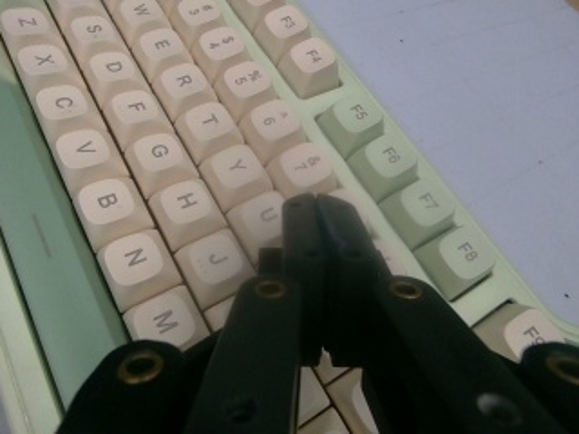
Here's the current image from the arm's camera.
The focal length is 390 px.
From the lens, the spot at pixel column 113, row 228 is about 10.4 cm away.
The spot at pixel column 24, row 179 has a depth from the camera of 10.6 cm.
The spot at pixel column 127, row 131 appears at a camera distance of 12.0 cm.
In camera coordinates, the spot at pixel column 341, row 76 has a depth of 14.9 cm.
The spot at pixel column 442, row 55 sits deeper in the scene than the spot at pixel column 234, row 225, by 11.3 cm.
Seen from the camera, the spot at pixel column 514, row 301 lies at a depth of 12.0 cm.
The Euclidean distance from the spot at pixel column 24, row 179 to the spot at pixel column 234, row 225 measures 5.9 cm.
